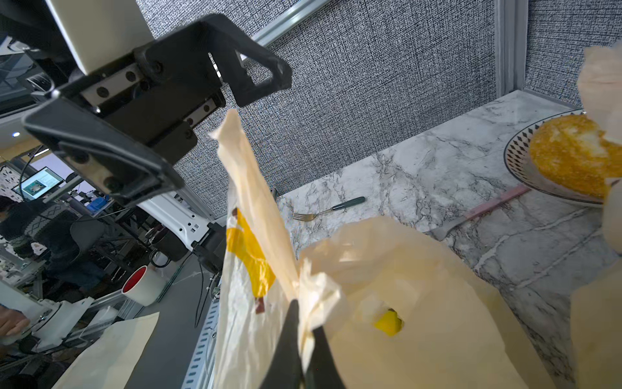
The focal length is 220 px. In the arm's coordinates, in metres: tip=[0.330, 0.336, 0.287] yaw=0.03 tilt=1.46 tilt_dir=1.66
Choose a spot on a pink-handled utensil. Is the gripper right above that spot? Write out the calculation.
Pink-handled utensil: pixel (485, 208)
Going straight down, the gripper lands at: (304, 313)
Error right in the image: about 0.213 m
Error up in the image: about 0.243 m
Image right, in the arm's axes = (cos(yaw), sin(yaw)) = (cos(0.03), sin(0.03)) = (1.000, 0.030)
Image up, in the arm's axes = (-sin(yaw), cos(yaw)) = (-0.030, 1.000)
Move = error right * image right + error up * image up = 0.213 * (1.000, 0.030) + 0.243 * (-0.030, 1.000) = (0.206, 0.249) m
Target = tip + move = (0.330, 0.336) + (0.206, 0.249) = (0.536, 0.585) m
Length of the move = sqrt(0.206^2 + 0.249^2) = 0.323 m
Lined up (within 0.02 m)? 0.323 >= 0.02, so no
